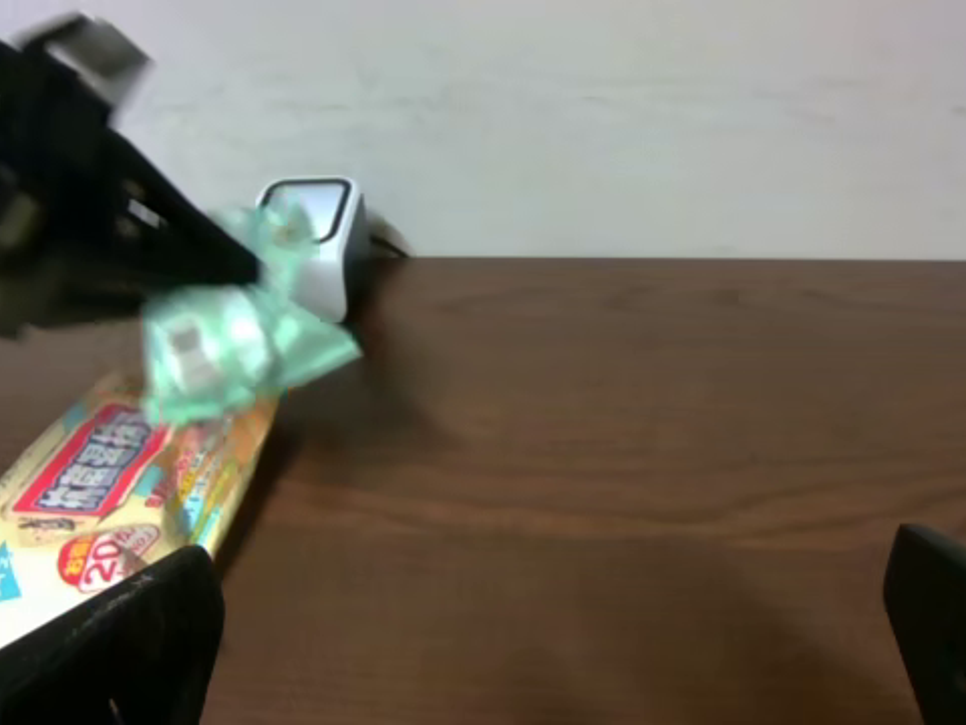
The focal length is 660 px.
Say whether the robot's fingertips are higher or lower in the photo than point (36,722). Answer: In the photo, the robot's fingertips appear higher than point (36,722).
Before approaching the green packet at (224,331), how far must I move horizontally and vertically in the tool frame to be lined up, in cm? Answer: Go 13.6 centimeters to the left and 3.3 centimeters down.
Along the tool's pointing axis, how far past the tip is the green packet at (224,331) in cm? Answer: 18.5 centimeters from the fingertips.
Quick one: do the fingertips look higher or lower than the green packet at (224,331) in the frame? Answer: In the frame, the fingertips appear lower than the green packet at (224,331).
